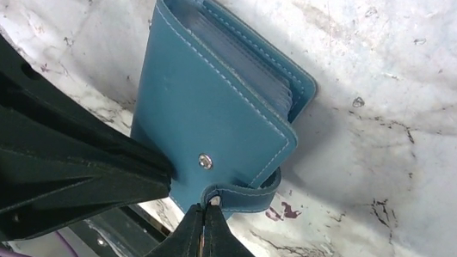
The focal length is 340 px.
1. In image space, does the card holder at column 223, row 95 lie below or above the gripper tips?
In the picture, the card holder at column 223, row 95 is above the gripper tips.
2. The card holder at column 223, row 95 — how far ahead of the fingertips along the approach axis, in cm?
I'd say 1.9 centimetres.
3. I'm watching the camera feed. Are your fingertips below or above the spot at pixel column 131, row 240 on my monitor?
In the photo, the fingertips are above the spot at pixel column 131, row 240.
